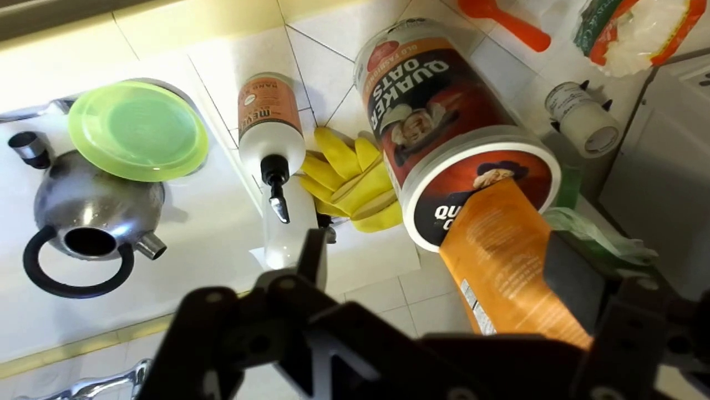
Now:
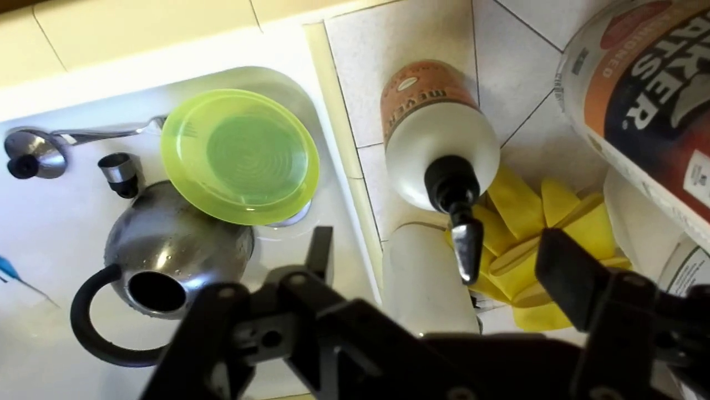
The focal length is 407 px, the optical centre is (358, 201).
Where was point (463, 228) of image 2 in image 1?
[276, 200]
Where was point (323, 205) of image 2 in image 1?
[215, 157]
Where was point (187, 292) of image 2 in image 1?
[116, 238]
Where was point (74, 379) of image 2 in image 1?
[26, 319]
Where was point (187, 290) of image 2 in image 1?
[116, 237]
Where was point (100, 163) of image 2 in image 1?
[10, 143]
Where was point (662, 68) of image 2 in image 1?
[381, 97]
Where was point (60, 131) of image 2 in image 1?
out of view
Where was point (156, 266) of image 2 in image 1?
[85, 223]
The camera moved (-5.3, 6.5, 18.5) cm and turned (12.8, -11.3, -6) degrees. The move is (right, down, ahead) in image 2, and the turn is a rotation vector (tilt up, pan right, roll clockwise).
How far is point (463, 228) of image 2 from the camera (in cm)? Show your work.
Match in image 1: (276, 200)
Lens distortion: small
With the camera's turn undone = (276, 200) rotated by (-12.8, 11.3, 6) degrees = (352, 287)
Shift in x = 352 − 463 = -111 px
Pixels from centre = 352 − 358 = -6 px
Depth = (focal length × move right − pixels from centre × move ahead) / shift = (407 × (-5.3) − (-6) × 18.5) / (-111) = (-2157.1 − (-111)) / (-111) = -2046.1 / (-111) = 18.4 cm
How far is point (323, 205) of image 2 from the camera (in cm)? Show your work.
Match in image 1: (215, 157)
Lens distortion: small
With the camera's turn undone = (215, 157) rotated by (-12.8, 11.3, 6) degrees = (301, 238)
Shift in y = 238 − 205 = 33 px
Pixels from centre = 238 − 201 = 37 px
Depth = (focal length × move down − pixels from centre × move ahead) / shift = (407 × 6.5 − 37 × 18.5) / 33 = (2645.5 − 684.5) / 33 = 1961 / 33 = 59.4 cm
